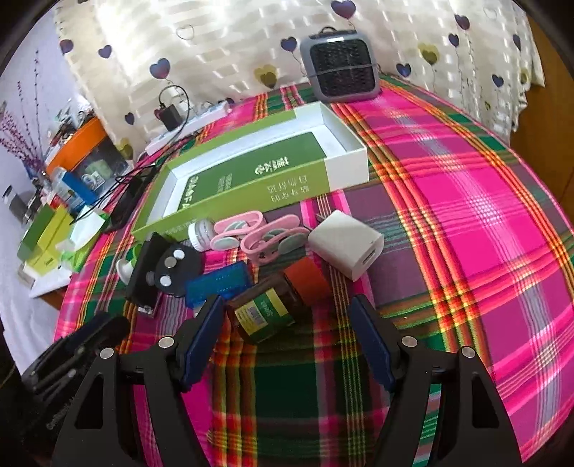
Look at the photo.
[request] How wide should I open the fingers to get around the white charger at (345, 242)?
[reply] About 4.3 centimeters.
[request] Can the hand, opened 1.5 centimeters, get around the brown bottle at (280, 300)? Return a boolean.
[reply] false
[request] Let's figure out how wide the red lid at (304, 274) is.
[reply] It measures about 1.8 centimeters.
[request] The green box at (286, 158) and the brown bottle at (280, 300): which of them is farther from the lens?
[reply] The more distant is the green box.
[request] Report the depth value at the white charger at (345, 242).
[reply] Depth: 13.1 centimeters.
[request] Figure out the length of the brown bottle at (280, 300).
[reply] Roughly 5.5 centimeters.
